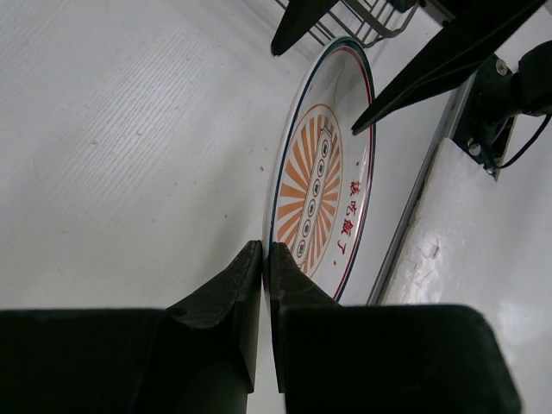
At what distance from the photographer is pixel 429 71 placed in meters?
0.17

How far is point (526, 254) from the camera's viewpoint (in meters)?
0.57

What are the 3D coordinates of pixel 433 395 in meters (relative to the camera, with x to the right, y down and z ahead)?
(0.013, 0.016, 0.028)

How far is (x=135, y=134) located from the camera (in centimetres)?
33.8

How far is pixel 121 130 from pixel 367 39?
1.158ft

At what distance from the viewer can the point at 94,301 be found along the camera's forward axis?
1.024 feet

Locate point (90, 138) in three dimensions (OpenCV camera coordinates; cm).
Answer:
(-18.0, -7.0, 32.1)

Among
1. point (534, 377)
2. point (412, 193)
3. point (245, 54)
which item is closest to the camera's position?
point (245, 54)

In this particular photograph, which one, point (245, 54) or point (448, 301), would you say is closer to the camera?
point (245, 54)

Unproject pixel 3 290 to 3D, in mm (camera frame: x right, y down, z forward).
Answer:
(-235, 67, 286)

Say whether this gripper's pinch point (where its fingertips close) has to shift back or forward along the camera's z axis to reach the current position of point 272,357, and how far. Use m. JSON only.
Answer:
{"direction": "back", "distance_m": 0.100}

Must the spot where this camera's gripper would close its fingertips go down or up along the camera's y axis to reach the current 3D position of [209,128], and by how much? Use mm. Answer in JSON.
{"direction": "up", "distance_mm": 106}

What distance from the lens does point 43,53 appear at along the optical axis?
1.020 feet

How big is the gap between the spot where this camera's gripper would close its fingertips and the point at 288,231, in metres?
0.03

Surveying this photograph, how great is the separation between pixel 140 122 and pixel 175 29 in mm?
113

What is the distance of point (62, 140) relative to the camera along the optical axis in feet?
1.02

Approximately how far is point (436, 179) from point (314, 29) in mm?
274

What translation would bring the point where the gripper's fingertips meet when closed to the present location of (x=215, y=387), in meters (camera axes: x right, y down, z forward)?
(-0.005, 0.015, -0.090)

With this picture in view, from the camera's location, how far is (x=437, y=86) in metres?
0.21

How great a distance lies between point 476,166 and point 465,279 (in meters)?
0.18

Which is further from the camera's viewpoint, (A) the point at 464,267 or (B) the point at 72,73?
(A) the point at 464,267

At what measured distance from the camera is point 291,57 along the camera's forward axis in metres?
0.42

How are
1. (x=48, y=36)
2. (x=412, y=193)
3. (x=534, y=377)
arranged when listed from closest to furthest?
(x=48, y=36), (x=412, y=193), (x=534, y=377)

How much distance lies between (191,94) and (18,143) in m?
0.17

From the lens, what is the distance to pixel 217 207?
0.36m

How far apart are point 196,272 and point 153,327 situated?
1.079 ft

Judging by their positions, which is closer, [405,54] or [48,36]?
[48,36]
